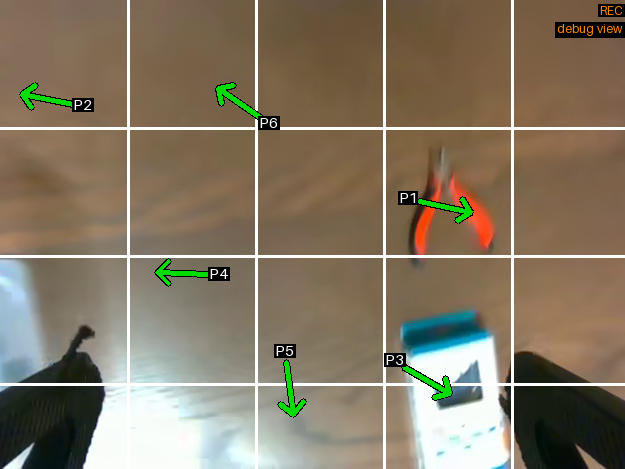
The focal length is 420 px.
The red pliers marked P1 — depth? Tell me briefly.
Somewhere near 38.6 centimetres.
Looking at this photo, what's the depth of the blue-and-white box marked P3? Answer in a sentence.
That's 36.9 centimetres.
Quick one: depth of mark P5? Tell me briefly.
Around 36.9 centimetres.
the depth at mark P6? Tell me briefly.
Around 34.3 centimetres.
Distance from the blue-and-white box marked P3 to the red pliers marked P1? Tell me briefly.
15.9 centimetres or so.
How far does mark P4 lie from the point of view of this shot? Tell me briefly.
Somewhere near 34.3 centimetres.
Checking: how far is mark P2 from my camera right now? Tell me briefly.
Maybe 31.8 centimetres.
